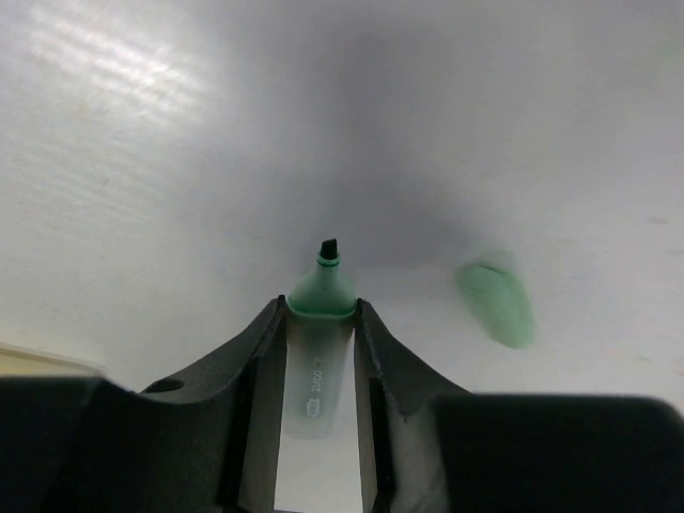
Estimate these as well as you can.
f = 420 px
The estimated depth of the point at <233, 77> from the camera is 12.7 centimeters.
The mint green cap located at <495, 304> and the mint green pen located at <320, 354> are 7.9 centimeters apart.
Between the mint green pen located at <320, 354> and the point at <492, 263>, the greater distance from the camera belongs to the point at <492, 263>.
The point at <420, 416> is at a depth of 4.2 centimeters.
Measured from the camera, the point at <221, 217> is 15.4 centimeters away.
